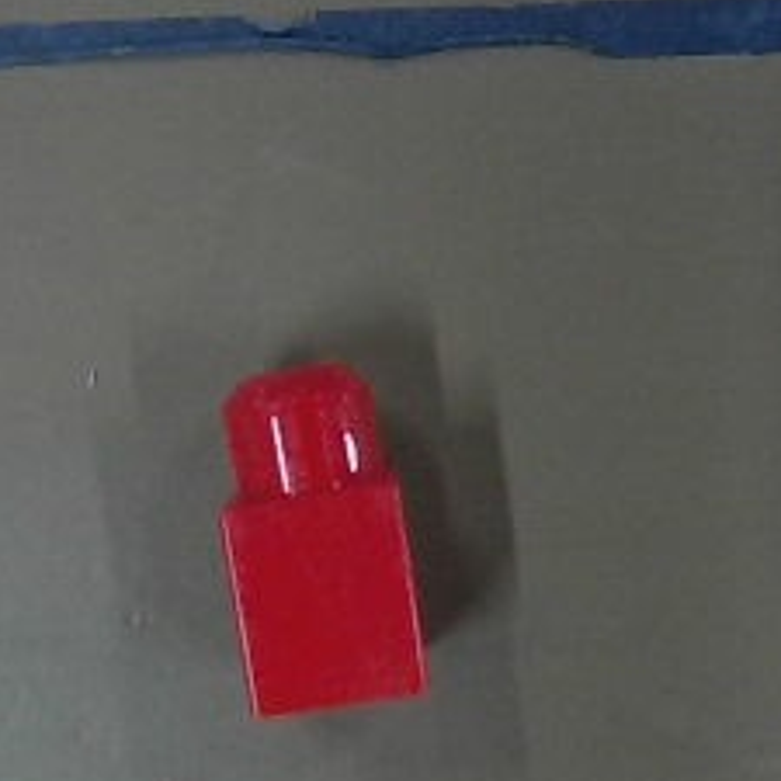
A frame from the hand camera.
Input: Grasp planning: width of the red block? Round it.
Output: 0.03 m
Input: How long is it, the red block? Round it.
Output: 0.06 m
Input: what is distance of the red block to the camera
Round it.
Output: 0.27 m
